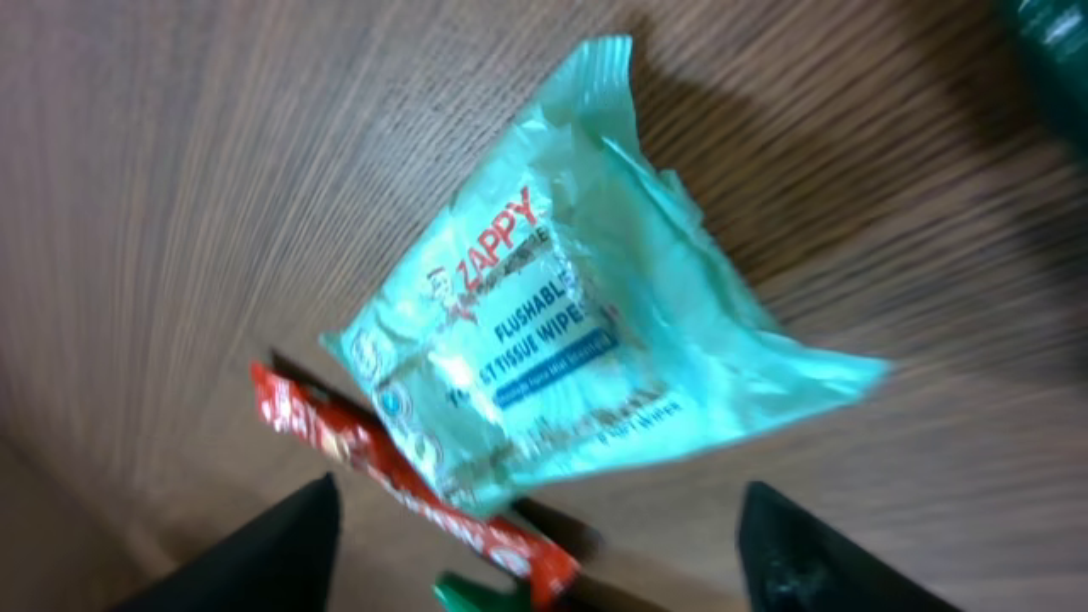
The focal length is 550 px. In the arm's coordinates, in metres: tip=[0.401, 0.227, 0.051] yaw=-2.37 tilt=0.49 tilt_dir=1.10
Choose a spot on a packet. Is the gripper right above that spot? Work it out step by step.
Packet: pixel (565, 349)
Where the gripper would land: (602, 399)
Gap right in the image ≈ -0.009 m
Gap up in the image ≈ 0.010 m
Image right, in the arm's axes = (cos(yaw), sin(yaw)) = (cos(-2.37), sin(-2.37)) = (-0.717, -0.697)
Image up, in the arm's axes = (-sin(yaw), cos(yaw)) = (0.697, -0.717)
Move = gap right * image right + gap up * image up = -0.009 * (-0.717, -0.697) + 0.010 * (0.697, -0.717) = (0.013, -0.001) m
New position = tip + move = (0.401, 0.227) + (0.013, -0.001) = (0.414, 0.226) m
Length of the move = sqrt(0.013^2 + (-0.001)^2) = 0.013 m
Lined up (within 0.02 m)? 0.013 < 0.02, so yes
